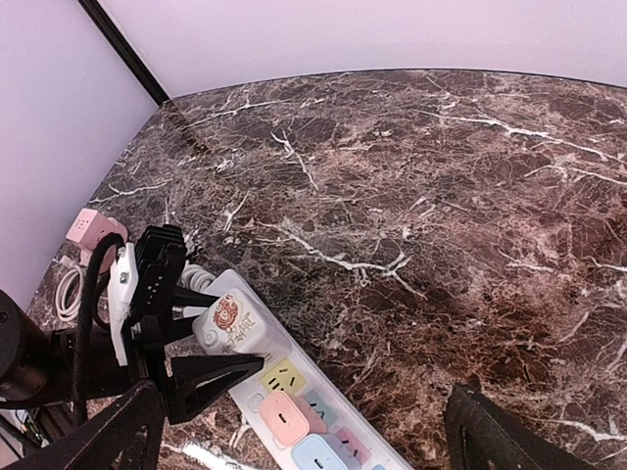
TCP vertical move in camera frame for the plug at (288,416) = down
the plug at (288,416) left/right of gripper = left
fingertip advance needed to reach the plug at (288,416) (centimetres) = 8
